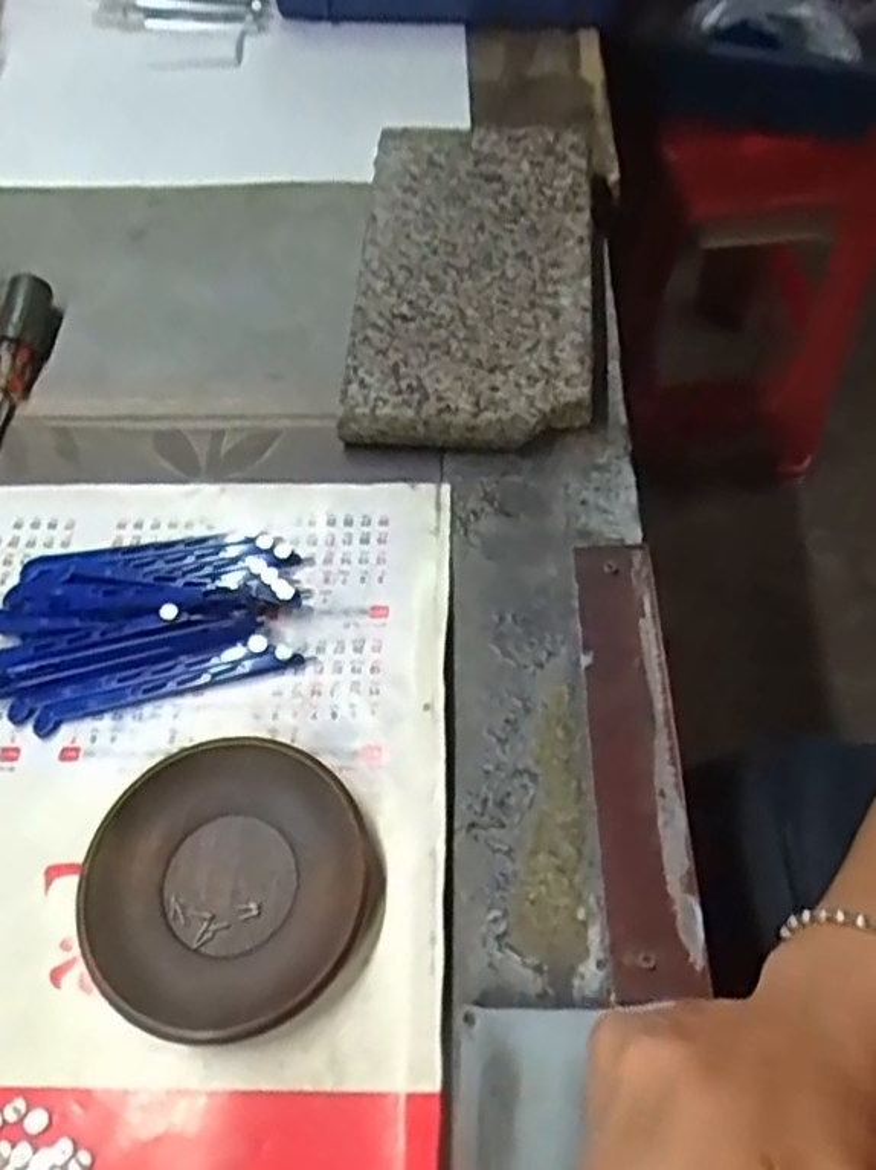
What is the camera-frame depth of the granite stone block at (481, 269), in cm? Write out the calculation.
Edge pixels: (474, 127), (472, 451)
Physical size parallel to the image plane ≈ 18.9 cm
Size in the image = √((474 − 472)² + (451 − 127)²) = 324 px
Focal length ≈ 910 px
Distance = focal length × physical size / size in the image = 910 × 18.9 / 324 = 53.1 cm
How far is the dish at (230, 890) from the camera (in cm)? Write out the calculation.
Edge pixels: (76, 890), (383, 890)
Physical size parallel to the image plane ≈ 12.5 cm
Size in the image = 383 − 76 = 307 px
Distance = focal length × physical size / size in the image = 910 × 12.5 / 307 = 37.1 cm
